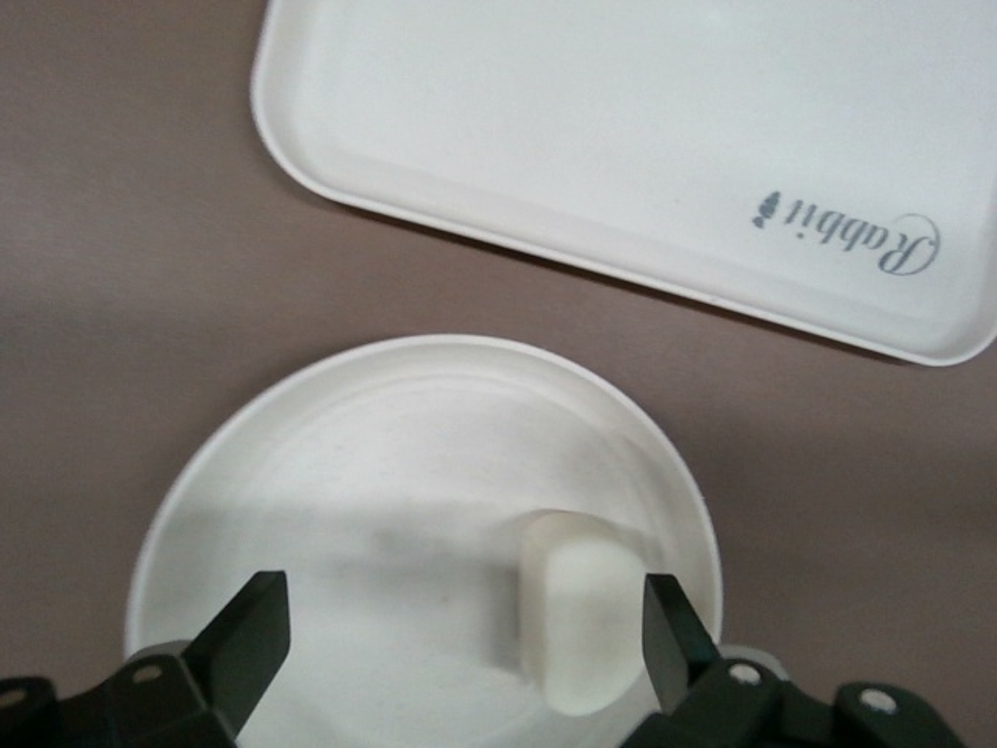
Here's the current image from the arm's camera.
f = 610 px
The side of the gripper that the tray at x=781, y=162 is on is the right.
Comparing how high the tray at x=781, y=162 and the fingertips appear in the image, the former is higher.
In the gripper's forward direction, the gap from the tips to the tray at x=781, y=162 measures 86 mm.
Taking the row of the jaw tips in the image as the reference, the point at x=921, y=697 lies below it.
